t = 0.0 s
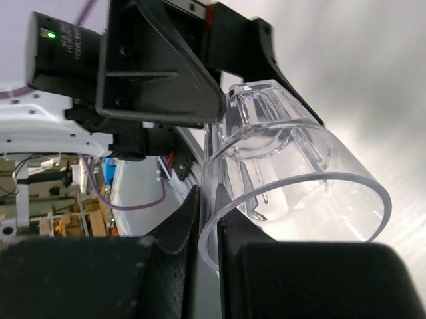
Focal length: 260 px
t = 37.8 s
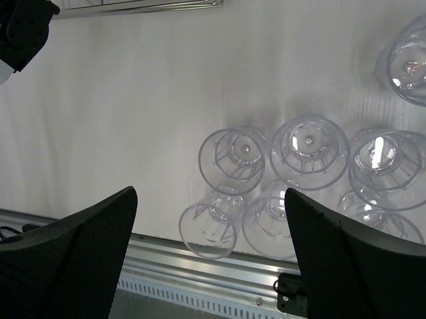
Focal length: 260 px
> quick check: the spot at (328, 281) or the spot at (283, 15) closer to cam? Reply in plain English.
Looking at the spot at (328, 281) and the spot at (283, 15), the camera sits closer to the spot at (328, 281).
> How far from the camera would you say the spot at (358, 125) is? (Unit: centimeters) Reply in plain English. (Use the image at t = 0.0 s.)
The spot at (358, 125) sits 25.4 centimetres from the camera.
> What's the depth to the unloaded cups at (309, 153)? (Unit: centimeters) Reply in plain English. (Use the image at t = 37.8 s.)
The depth of the unloaded cups at (309, 153) is 36.3 centimetres.
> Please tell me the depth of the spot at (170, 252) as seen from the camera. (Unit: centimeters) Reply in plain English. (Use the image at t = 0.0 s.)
The camera sees the spot at (170, 252) at a depth of 4.4 centimetres.
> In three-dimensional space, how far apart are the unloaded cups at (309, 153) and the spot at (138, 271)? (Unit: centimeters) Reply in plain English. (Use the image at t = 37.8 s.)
The unloaded cups at (309, 153) and the spot at (138, 271) sit about 41.4 centimetres from each other.
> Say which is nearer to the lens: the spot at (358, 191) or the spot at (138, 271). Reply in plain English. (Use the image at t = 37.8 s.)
Depth-wise, of the spot at (358, 191) and the spot at (138, 271), the nearer is the spot at (358, 191).
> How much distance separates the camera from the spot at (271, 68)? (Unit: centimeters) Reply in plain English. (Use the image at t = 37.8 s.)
From where the picture was taken, the spot at (271, 68) is about 35.3 centimetres away.
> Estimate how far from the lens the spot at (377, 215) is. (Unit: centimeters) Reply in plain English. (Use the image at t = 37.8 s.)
Relative to the camera, the spot at (377, 215) sits at a depth of 35.1 centimetres.
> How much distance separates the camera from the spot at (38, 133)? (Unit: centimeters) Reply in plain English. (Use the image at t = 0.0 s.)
From the lens, the spot at (38, 133) is about 39.6 centimetres away.
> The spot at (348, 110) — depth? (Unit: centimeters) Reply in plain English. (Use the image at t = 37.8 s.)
The camera is separated from the spot at (348, 110) by 33.4 centimetres.
